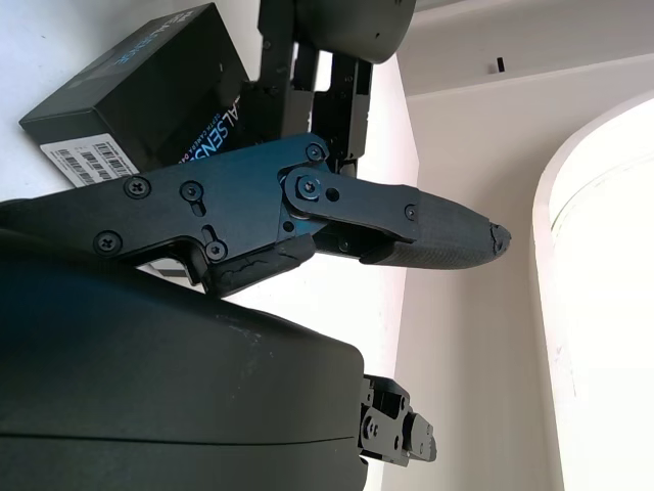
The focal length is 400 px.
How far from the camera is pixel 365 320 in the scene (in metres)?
0.544

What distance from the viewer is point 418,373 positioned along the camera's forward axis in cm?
89.1

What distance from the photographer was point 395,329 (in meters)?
0.708

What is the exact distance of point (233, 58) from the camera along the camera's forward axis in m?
0.215

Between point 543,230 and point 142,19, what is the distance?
2.505ft

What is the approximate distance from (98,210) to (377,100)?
0.647 m

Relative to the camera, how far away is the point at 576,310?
2.673ft

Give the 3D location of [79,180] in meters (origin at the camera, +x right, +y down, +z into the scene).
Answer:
(-0.107, -0.027, 0.166)

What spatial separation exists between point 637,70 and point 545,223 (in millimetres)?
707

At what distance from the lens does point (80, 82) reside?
6.45 inches

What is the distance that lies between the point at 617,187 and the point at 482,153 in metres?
0.366

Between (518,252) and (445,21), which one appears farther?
(445,21)

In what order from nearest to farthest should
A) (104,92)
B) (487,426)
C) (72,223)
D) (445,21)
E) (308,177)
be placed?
(72,223), (308,177), (104,92), (487,426), (445,21)

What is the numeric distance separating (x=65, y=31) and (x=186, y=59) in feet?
0.161

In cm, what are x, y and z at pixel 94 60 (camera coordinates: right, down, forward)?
(-11.0, -8.4, 18.2)

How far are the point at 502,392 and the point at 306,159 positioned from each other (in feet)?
2.849

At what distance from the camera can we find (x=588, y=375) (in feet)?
2.443

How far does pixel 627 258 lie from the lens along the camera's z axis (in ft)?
2.731

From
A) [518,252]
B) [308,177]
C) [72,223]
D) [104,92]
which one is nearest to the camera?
[72,223]

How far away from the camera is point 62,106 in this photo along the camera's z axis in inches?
5.78

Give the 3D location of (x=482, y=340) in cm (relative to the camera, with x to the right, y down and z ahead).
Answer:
(32.6, 20.9, 88.9)

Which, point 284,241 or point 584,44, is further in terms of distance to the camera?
point 584,44

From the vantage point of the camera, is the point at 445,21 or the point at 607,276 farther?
the point at 445,21
